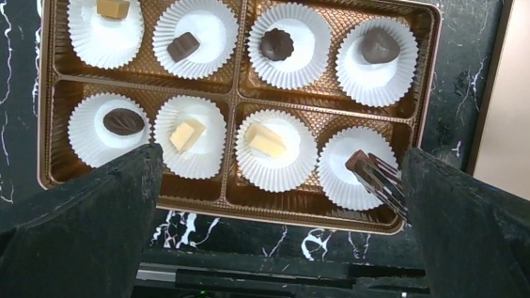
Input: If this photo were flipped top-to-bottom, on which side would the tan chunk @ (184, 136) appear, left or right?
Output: left
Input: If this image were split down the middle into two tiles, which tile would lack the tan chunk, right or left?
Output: right
